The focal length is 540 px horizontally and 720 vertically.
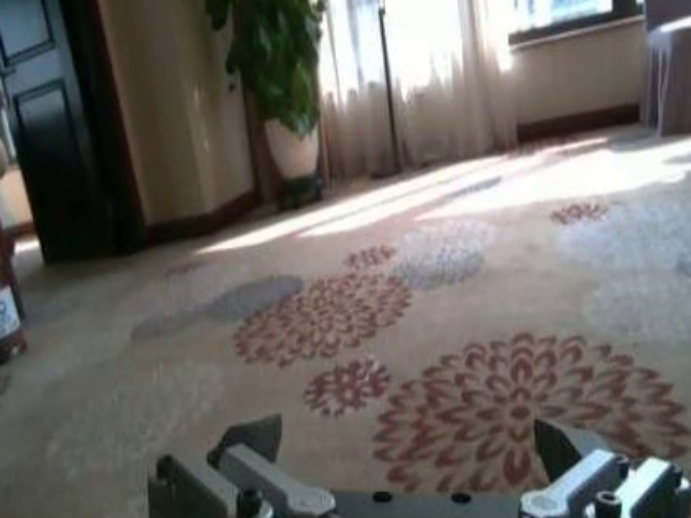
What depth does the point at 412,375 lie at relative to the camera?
1235mm

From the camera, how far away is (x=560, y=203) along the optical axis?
2099 mm

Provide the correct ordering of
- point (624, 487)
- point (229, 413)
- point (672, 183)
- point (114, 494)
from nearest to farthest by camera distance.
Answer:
1. point (624, 487)
2. point (114, 494)
3. point (229, 413)
4. point (672, 183)

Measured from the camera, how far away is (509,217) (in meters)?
2.110

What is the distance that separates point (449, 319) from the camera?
56.48 inches

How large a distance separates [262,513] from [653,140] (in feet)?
10.008

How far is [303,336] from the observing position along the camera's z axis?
62.18 inches

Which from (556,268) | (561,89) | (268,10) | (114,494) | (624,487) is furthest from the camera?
(561,89)

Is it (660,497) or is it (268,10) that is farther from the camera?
(268,10)

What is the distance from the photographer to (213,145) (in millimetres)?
3246

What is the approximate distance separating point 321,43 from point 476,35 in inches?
41.40

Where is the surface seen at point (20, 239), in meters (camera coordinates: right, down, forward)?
(-2.560, -0.120, 4.391)

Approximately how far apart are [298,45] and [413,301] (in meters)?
1.819

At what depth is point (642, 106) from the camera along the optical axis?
10.061ft

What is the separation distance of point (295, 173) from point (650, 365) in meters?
2.390

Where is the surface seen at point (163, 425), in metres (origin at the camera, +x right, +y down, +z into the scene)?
(-0.434, 0.298, 1.317)

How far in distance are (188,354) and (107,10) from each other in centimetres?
203.4

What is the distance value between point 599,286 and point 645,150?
4.754 feet

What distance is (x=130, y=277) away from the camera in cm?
266.9

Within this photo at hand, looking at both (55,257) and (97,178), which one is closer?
(97,178)

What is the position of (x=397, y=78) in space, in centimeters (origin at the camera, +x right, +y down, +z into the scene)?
(34.9, -90.7, 353.6)

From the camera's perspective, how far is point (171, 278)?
2.489 metres

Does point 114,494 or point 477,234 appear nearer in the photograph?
point 114,494
